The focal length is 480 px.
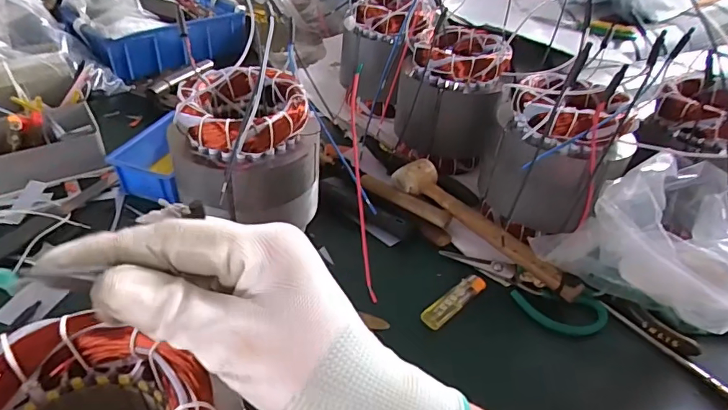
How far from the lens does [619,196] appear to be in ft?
1.52

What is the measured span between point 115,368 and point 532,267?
0.43m

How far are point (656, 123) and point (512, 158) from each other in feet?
0.74

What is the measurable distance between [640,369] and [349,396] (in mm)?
438

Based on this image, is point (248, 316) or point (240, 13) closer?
point (248, 316)

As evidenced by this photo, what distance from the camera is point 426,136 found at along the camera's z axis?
0.69 meters

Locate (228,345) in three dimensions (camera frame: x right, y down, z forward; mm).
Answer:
(-52, 54, 182)

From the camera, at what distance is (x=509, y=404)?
0.56 metres

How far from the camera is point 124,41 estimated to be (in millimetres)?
830

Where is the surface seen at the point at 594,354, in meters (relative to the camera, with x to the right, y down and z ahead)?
(0.252, 0.164, 0.522)

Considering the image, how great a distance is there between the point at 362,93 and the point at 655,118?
439 millimetres

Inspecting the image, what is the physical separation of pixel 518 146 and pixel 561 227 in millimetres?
106

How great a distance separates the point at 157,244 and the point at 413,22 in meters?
0.66

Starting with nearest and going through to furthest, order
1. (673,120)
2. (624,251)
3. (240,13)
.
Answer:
(624,251), (673,120), (240,13)

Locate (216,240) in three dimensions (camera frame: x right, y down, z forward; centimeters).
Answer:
(-5.9, 1.4, 19.1)

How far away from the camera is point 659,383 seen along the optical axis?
1.603ft

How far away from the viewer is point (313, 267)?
20.2 centimetres

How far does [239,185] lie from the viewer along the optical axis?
0.48m

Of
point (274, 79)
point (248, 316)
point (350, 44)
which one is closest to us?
point (248, 316)

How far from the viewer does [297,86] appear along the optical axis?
0.51 m

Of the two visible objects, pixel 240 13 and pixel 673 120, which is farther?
pixel 240 13

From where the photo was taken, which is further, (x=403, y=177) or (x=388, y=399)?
(x=403, y=177)

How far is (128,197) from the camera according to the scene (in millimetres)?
634
